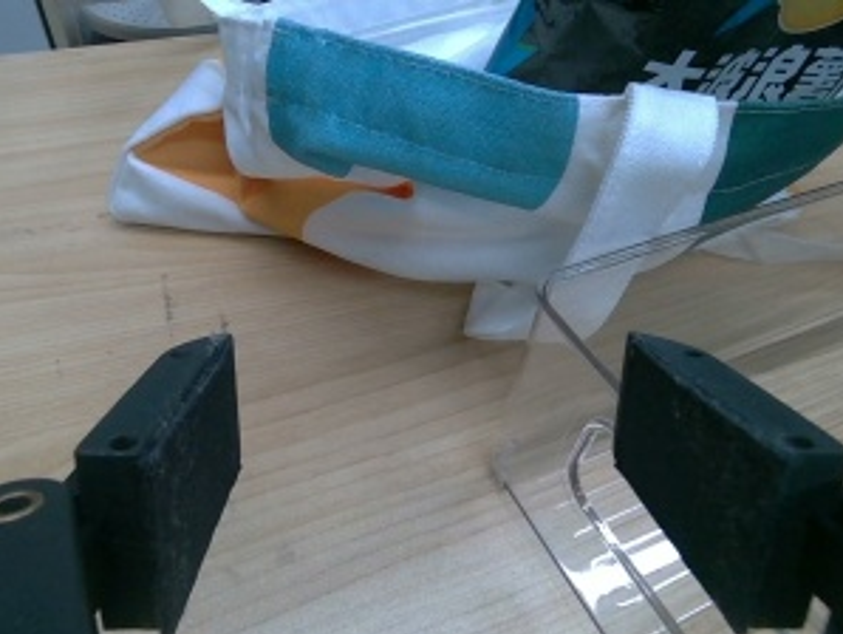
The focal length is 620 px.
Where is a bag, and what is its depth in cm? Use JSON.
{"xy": [346, 142], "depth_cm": 18.1}
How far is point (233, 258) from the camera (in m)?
0.280
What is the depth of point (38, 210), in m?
0.299
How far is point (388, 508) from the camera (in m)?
0.201
